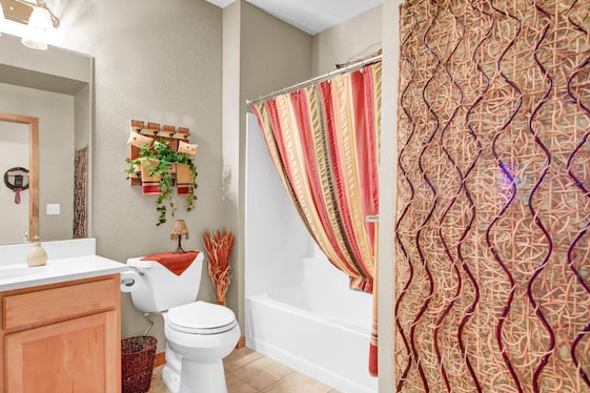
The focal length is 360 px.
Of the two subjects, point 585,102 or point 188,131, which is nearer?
point 585,102

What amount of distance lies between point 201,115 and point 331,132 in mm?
1064

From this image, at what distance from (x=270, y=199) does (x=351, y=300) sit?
1053mm

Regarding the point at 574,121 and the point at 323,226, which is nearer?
the point at 574,121

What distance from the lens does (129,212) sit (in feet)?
7.90

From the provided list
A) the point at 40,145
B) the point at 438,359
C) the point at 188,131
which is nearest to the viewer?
the point at 438,359

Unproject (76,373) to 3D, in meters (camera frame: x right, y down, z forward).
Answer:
(-1.01, 0.82, 1.69)

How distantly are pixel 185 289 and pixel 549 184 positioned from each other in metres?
2.08

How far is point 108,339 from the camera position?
5.88ft

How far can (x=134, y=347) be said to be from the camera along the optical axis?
7.66ft

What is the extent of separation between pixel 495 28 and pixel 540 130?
0.39 meters

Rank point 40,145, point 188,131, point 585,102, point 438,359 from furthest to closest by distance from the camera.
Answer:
1. point 188,131
2. point 40,145
3. point 438,359
4. point 585,102

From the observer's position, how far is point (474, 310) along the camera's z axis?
50.8 inches

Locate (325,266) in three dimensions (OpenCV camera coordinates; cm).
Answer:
(26, 60, 312)

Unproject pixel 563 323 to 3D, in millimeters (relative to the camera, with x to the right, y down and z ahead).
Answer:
(819, 387, 1106)

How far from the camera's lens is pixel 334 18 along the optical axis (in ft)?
9.99

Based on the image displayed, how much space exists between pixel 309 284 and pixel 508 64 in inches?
93.8

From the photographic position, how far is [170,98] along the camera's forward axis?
259 cm

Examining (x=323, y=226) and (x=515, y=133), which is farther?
(x=323, y=226)

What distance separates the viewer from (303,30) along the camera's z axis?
3264 millimetres

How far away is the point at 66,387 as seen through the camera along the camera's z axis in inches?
65.5

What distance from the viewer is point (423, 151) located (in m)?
1.42

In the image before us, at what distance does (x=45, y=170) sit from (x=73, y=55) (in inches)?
27.4
